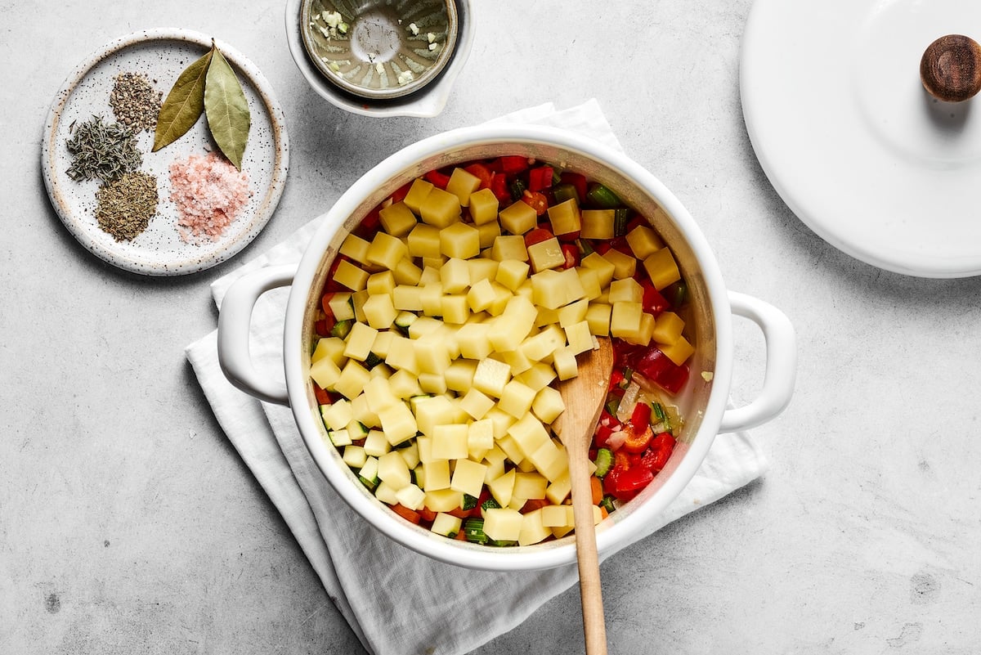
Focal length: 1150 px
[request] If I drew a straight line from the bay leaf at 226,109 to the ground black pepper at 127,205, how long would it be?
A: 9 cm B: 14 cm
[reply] A
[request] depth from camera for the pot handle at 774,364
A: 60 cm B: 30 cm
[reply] A
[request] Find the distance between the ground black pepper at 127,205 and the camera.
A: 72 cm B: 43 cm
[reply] A
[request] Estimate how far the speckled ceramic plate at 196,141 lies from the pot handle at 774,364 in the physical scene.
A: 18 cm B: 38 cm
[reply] B
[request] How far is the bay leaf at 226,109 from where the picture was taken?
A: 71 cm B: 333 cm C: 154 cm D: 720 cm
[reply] A
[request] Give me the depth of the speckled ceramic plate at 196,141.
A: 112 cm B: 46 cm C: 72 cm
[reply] C
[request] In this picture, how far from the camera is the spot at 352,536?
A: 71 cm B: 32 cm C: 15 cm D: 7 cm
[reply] A
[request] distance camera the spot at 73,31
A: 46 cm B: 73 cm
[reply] B
